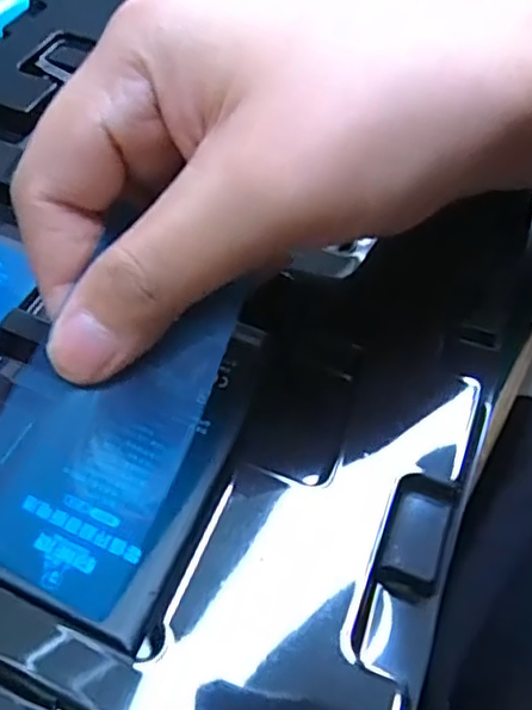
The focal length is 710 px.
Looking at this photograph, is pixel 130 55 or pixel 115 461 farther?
pixel 115 461

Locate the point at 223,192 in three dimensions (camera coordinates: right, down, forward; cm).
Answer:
(-0.8, -3.1, 13.1)

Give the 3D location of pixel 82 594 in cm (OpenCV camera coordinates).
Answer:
(-3.8, 4.9, 14.8)

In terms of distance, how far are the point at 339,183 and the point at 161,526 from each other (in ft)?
0.276

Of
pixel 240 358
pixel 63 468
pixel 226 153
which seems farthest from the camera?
pixel 240 358

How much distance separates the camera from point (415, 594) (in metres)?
0.161

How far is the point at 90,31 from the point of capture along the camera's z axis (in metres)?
0.275

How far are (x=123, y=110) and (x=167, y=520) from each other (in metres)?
0.089

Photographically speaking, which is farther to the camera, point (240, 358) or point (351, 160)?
point (240, 358)

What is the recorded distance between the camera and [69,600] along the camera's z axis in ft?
0.481

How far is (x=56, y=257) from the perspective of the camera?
14.9 centimetres

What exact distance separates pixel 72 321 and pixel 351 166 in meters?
0.066

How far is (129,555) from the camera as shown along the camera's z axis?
0.503ft

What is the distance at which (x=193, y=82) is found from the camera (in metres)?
0.135

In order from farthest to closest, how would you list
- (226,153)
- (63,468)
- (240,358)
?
(240,358) > (63,468) > (226,153)

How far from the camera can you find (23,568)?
0.490 feet

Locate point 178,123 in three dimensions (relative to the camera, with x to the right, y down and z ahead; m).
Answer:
(-0.018, -0.047, 0.138)

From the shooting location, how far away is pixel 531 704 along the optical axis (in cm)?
30.2

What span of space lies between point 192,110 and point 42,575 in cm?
10.1

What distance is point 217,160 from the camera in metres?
0.132

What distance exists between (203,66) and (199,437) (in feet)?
0.283

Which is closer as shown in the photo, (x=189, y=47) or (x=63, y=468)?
(x=189, y=47)
